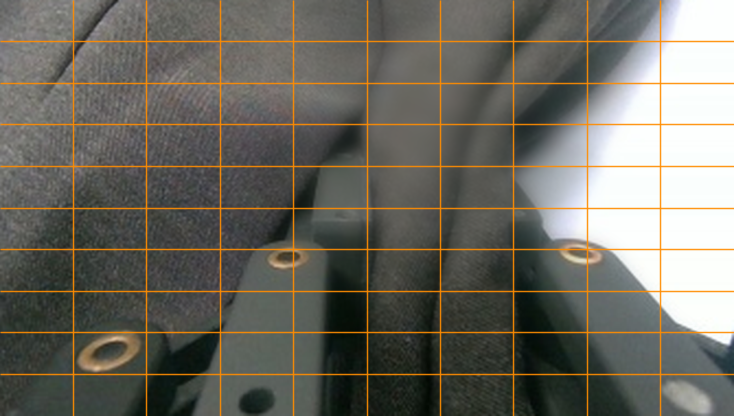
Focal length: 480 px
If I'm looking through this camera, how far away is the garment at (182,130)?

about 10 cm

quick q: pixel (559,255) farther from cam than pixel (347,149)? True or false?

false

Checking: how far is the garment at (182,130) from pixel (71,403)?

about 6 cm

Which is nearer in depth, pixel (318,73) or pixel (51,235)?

pixel (51,235)

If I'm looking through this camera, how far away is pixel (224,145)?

about 10 cm

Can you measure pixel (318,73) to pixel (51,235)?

about 7 cm

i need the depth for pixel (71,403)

about 5 cm

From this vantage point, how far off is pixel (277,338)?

about 6 cm

